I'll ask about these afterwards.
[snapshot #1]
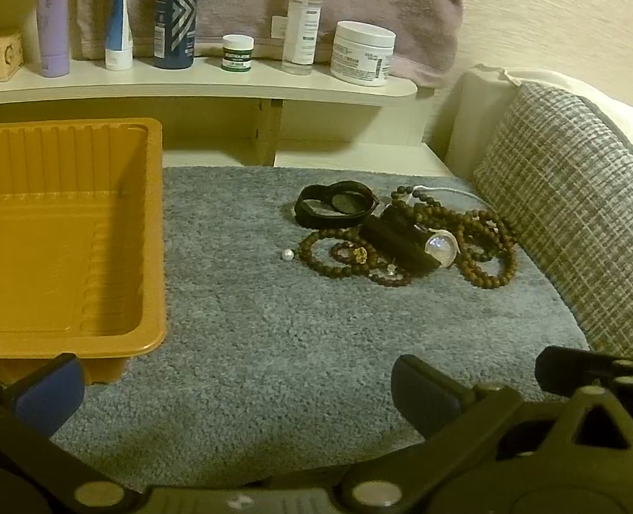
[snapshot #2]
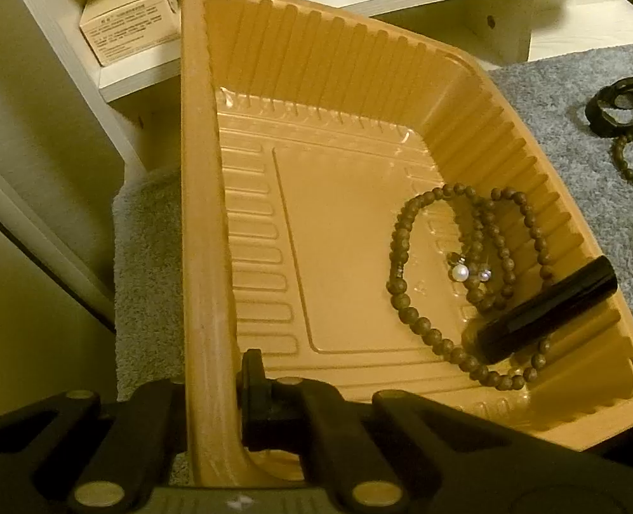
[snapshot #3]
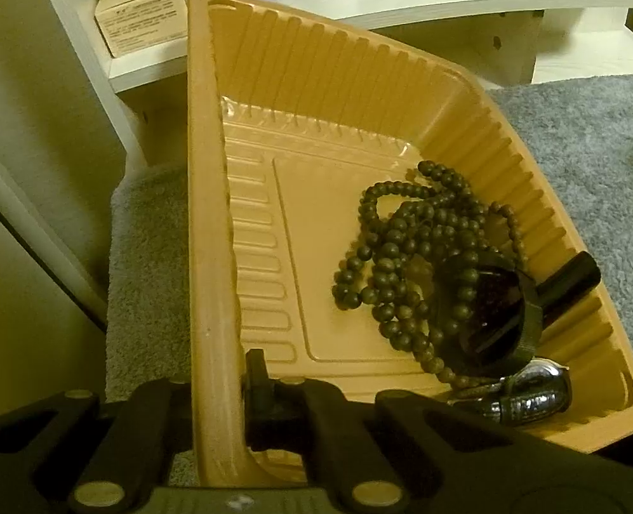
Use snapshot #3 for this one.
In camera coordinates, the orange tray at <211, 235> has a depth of thirteen centimetres.
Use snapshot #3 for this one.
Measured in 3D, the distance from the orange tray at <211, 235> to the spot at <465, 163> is twenty-two centimetres.
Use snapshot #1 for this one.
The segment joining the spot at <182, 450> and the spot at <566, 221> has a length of thirty-nine centimetres.
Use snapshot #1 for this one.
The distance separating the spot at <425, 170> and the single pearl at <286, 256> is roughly twenty-seven centimetres.
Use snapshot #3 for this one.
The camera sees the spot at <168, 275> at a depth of twenty-nine centimetres.
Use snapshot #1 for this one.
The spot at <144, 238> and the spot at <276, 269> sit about twelve centimetres from each other.
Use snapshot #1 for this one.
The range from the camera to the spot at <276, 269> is thirty-seven centimetres.
